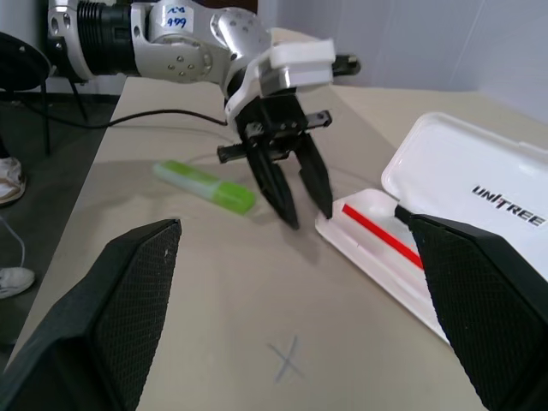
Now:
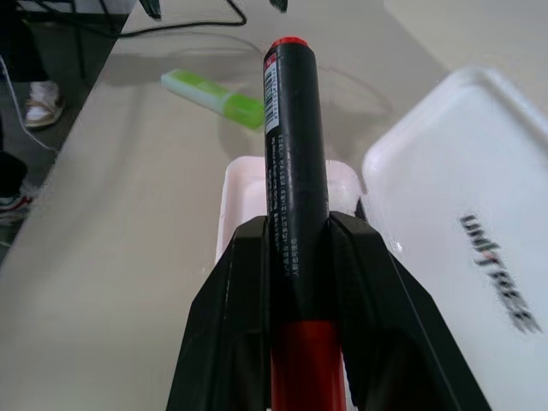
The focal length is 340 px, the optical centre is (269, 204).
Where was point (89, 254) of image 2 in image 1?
hidden
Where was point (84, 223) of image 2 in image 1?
hidden
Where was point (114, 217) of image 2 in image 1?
hidden
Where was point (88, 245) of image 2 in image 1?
hidden
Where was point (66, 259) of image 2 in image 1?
hidden
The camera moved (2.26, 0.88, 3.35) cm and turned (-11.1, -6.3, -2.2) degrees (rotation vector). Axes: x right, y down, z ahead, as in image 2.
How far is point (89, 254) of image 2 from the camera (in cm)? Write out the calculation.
Same point in image 1: hidden, so can't triangulate
Estimated depth ≈ 19.9 cm
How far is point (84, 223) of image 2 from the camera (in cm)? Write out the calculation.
Same point in image 1: hidden, so can't triangulate
Estimated depth ≈ 21.5 cm
